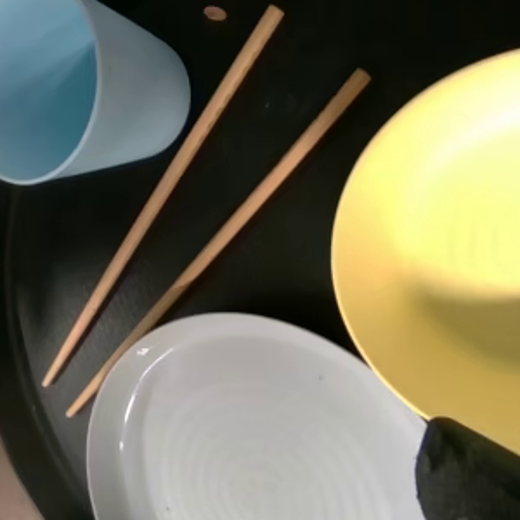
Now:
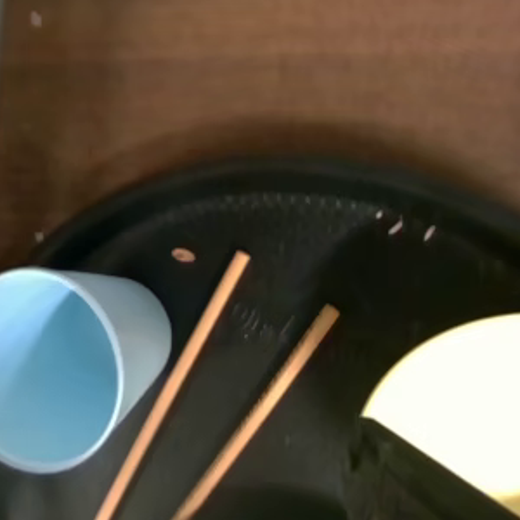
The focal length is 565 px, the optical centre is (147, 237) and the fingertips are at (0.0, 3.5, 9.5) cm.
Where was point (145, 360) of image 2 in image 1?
[157, 124]
